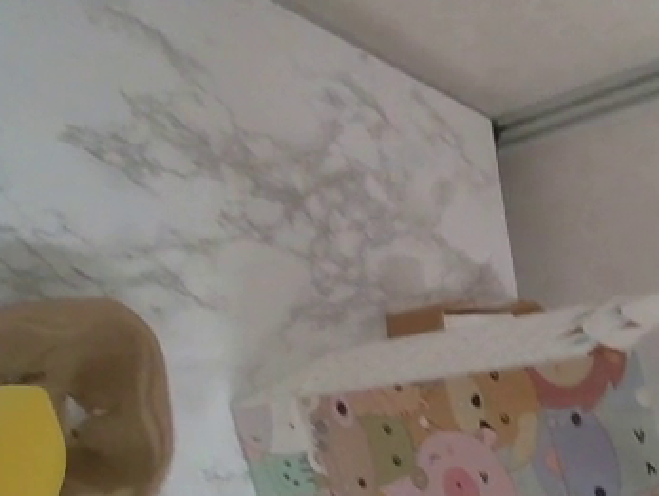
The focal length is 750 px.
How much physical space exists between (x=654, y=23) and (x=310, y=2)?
14.20 inches

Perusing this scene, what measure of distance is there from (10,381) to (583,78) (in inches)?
27.90

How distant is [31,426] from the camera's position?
9.6 centimetres

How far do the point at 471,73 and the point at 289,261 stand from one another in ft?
1.251

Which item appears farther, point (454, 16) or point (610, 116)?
point (610, 116)

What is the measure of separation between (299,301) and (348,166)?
0.143 m

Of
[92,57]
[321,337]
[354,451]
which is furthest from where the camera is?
[321,337]

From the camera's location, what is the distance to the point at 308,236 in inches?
22.96

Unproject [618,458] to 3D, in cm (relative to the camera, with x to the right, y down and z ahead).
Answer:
(13.1, 9.6, 32.8)

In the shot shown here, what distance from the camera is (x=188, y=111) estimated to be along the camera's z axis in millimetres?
516

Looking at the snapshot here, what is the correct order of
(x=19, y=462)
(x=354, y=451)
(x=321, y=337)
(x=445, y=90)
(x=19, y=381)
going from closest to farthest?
(x=19, y=462), (x=19, y=381), (x=354, y=451), (x=321, y=337), (x=445, y=90)

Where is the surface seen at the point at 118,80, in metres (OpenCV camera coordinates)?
(-0.130, -0.105, 0.478)

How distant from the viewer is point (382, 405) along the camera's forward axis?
41.1 centimetres

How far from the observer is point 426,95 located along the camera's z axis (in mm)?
778

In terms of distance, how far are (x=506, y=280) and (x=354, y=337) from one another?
288mm

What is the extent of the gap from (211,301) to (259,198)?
92mm

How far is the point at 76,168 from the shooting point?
0.443 metres

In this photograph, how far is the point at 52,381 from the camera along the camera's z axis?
0.391 meters

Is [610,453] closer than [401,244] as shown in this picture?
Yes

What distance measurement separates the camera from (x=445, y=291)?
72.0 centimetres

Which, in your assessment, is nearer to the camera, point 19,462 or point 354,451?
point 19,462

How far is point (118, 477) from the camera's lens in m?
0.387

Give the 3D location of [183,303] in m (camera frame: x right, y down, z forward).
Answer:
(-0.089, 0.033, 0.479)
